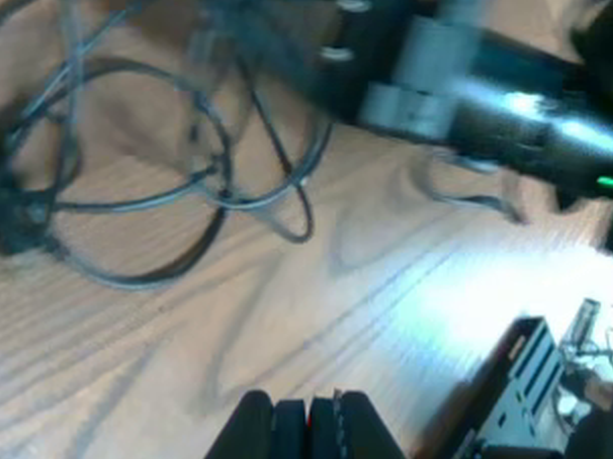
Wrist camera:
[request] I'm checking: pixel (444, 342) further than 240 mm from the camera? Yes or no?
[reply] Yes.
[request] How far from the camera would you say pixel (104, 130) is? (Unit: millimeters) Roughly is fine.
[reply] 354
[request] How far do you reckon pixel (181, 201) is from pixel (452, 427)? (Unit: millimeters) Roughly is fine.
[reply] 305
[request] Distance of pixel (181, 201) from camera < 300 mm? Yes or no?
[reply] No.
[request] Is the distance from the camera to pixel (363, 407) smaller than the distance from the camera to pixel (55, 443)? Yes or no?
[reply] Yes.
